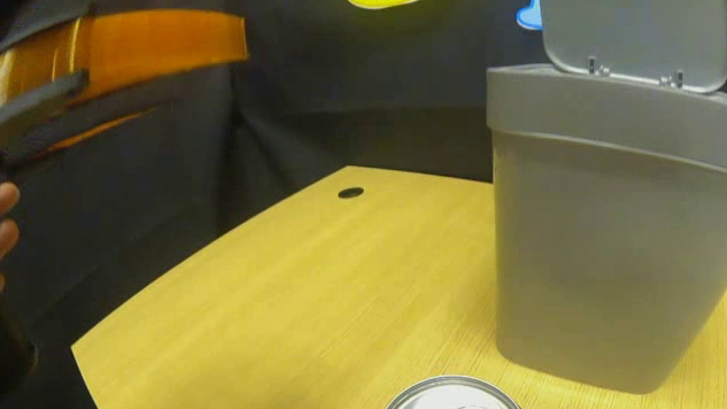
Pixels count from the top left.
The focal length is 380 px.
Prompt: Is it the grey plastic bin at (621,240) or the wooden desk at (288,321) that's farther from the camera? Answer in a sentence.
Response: The farther one is the wooden desk.

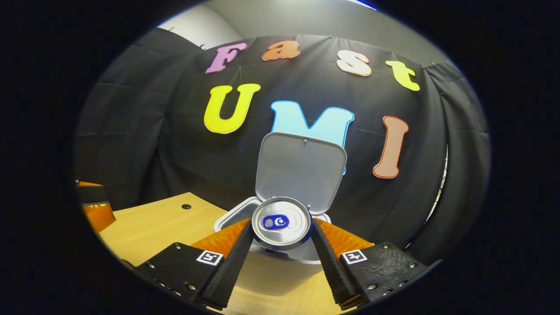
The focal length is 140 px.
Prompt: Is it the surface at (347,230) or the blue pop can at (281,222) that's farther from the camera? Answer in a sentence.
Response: The farther one is the surface at (347,230).

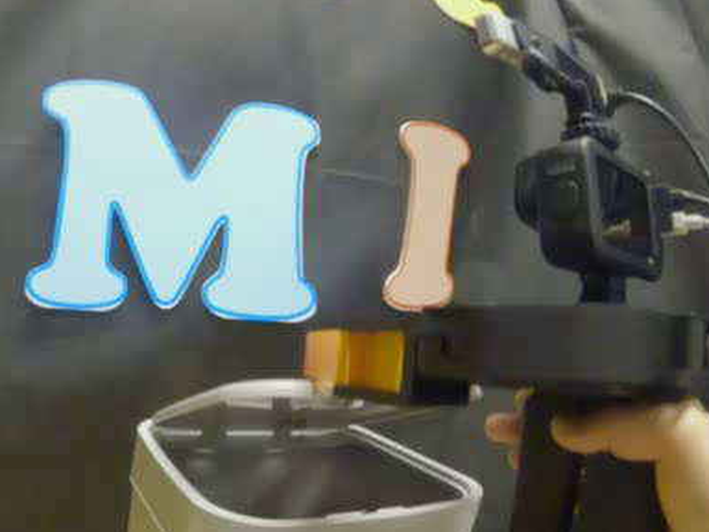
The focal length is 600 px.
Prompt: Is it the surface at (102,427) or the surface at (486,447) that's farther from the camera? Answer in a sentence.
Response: The farther one is the surface at (486,447).

